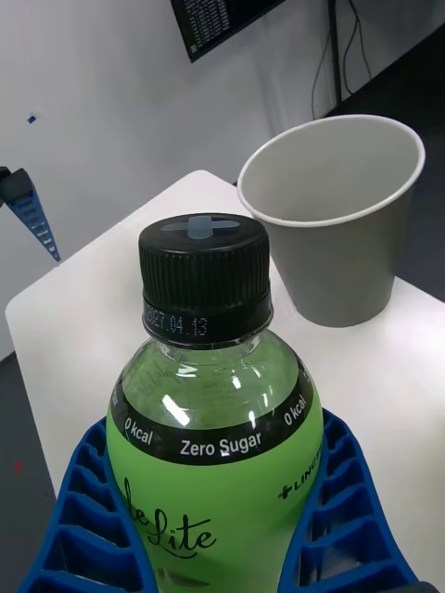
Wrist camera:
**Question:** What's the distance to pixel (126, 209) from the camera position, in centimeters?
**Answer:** 185

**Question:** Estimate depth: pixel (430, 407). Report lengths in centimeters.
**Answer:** 44

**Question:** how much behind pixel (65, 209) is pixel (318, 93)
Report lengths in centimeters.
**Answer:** 52

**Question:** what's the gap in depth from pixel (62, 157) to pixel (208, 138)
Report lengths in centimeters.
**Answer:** 36

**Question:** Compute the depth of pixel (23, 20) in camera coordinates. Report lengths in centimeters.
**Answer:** 127

